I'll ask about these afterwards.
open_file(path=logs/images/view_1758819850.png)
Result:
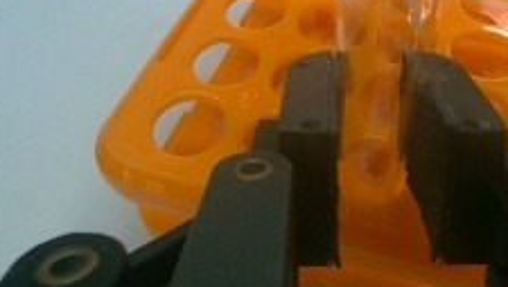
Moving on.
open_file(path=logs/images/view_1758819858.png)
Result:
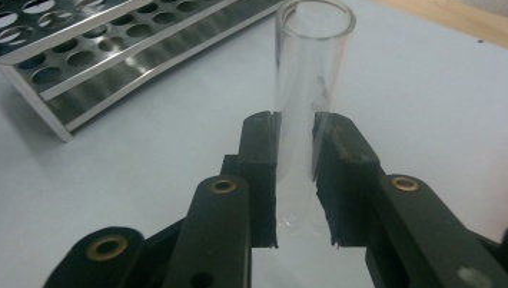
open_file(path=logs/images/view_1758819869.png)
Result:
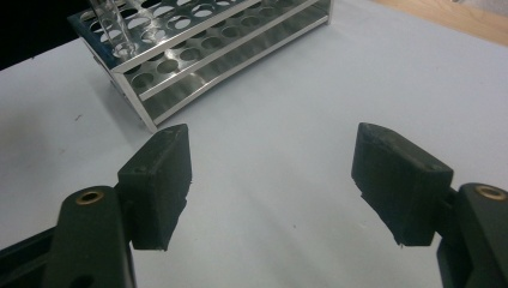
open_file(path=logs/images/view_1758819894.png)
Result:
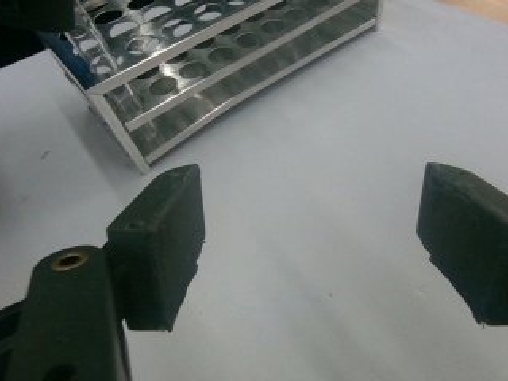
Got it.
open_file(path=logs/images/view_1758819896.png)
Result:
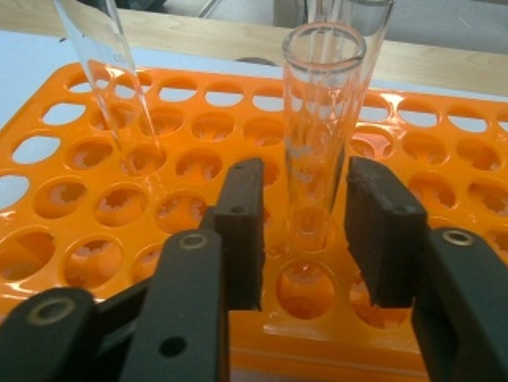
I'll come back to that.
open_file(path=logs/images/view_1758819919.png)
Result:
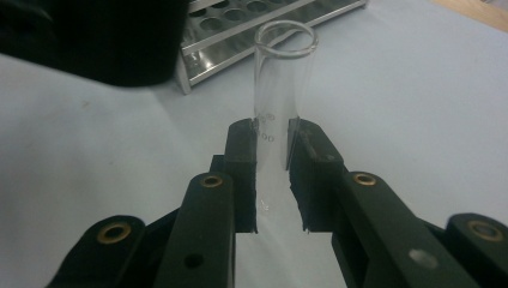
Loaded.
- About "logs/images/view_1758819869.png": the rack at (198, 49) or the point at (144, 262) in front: the point at (144, 262)
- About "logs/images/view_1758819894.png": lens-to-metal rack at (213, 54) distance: 24.1 centimetres
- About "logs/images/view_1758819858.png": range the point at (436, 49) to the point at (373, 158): 25.6 centimetres
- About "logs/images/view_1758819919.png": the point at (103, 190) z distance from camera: 17.5 centimetres
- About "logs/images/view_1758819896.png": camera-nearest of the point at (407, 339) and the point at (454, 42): the point at (407, 339)
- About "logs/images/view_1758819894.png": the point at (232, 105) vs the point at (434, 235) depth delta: 16.9 centimetres
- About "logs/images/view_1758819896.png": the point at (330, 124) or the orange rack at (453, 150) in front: the point at (330, 124)
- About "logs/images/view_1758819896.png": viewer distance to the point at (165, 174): 13.5 centimetres
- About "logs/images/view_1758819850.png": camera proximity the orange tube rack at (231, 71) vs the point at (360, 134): the point at (360, 134)
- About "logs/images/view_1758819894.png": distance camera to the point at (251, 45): 25.2 centimetres
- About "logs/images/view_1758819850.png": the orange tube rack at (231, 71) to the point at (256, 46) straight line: 1.0 centimetres
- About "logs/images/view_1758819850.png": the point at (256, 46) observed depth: 13.8 centimetres
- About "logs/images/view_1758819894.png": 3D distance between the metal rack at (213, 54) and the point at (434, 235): 20.0 centimetres
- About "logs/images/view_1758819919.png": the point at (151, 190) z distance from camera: 17.5 centimetres
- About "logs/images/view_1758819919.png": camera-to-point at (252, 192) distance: 7.7 centimetres
